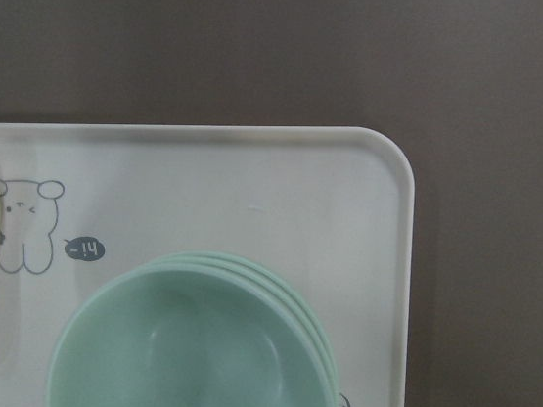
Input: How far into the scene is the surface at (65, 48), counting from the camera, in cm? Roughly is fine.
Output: 26 cm
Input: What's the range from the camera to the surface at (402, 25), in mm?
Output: 233 mm
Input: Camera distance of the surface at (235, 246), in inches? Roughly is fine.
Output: 10 in
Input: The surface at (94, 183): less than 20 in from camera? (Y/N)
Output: Y
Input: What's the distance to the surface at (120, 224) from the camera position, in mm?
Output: 263 mm
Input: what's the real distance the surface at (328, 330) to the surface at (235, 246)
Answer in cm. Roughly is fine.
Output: 7 cm
